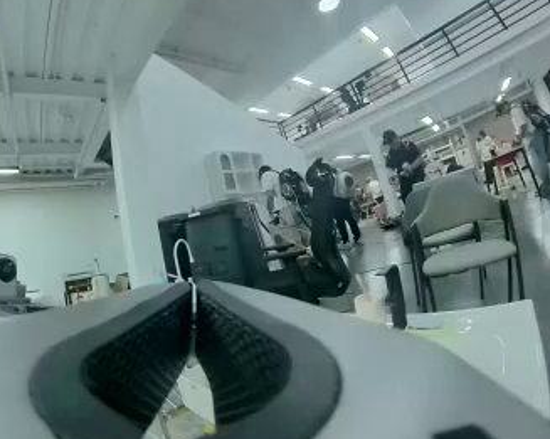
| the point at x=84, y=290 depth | 81 inches |
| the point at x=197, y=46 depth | 187 inches |
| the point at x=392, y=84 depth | 203 inches |
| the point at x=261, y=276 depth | 76 inches |
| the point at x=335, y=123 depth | 234 inches |
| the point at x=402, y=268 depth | 102 inches |
